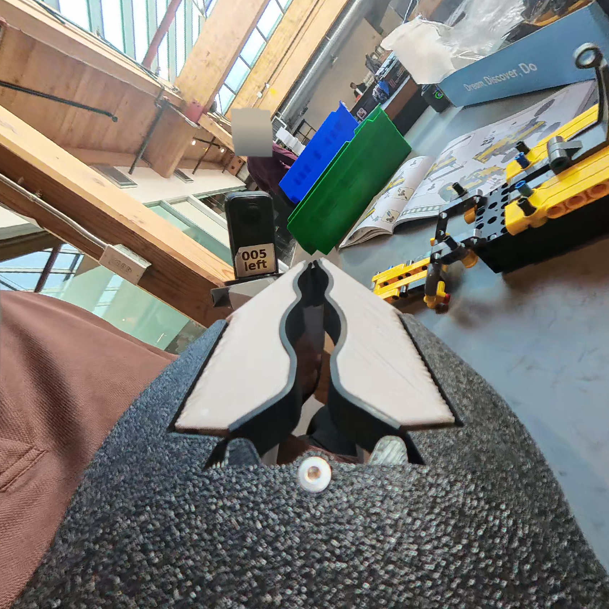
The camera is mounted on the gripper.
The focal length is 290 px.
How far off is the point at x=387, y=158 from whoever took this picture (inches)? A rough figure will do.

21 in

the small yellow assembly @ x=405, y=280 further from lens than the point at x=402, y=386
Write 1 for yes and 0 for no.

1

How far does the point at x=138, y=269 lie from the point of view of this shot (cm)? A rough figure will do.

86 cm

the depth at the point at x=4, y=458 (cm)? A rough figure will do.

19 cm

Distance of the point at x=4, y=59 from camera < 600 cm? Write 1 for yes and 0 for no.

1

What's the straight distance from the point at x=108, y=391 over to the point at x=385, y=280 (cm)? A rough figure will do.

26 cm

